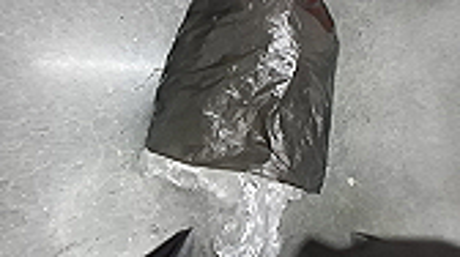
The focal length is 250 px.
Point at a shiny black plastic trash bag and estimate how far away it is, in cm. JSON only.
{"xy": [242, 118], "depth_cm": 30.7}
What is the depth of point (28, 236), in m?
0.393
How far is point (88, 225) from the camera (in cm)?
42.5
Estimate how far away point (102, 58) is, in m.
0.453
